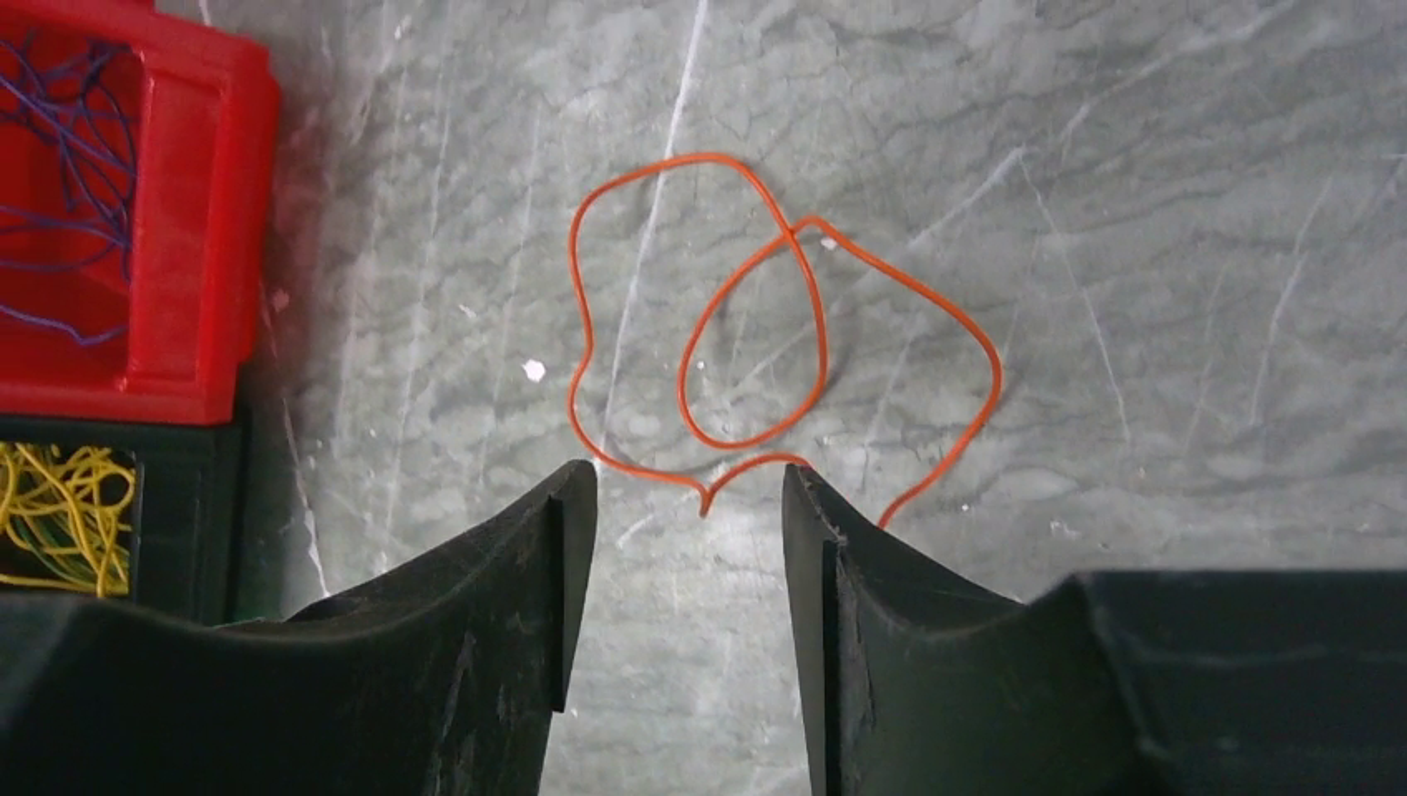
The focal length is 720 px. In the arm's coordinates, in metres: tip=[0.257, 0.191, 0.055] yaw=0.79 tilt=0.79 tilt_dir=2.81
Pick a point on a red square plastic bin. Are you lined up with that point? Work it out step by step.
Red square plastic bin: pixel (168, 294)
Where the gripper would land, going straight down: (768, 436)
Gap right in the image ~ -0.177 m
Gap up in the image ~ 0.036 m
Image right, in the arm's axes = (cos(yaw), sin(yaw)) = (cos(0.79), sin(0.79)) = (0.704, 0.710)
Image up, in the arm's axes = (-sin(yaw), cos(yaw)) = (-0.710, 0.704)
Move = gap right * image right + gap up * image up = -0.177 * (0.704, 0.710) + 0.036 * (-0.710, 0.704) = (-0.150, -0.100) m
Goal = tip + move = (0.257, 0.191) + (-0.150, -0.100) = (0.107, 0.091) m
Distance to move = sqrt((-0.150)**2 + (-0.100)**2) = 0.180 m
Lined up (within 0.02 m)? 0.180 >= 0.02, so no
